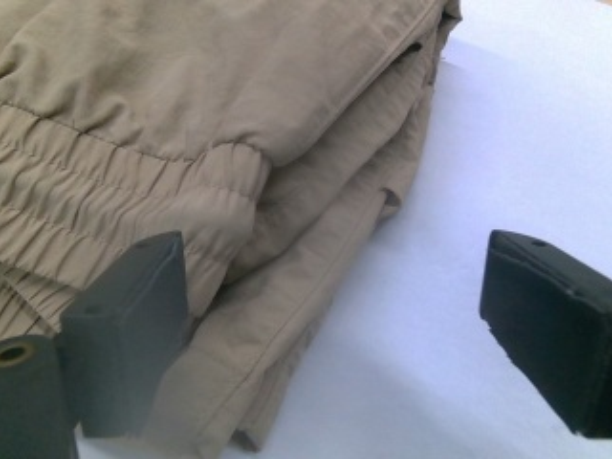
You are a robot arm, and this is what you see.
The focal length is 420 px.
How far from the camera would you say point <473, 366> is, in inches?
about 5.5 inches
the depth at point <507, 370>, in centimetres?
about 14.0 centimetres
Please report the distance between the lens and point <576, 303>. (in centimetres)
about 7.2 centimetres
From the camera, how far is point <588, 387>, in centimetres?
about 7.0 centimetres
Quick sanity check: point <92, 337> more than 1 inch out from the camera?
yes
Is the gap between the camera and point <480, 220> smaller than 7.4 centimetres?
no
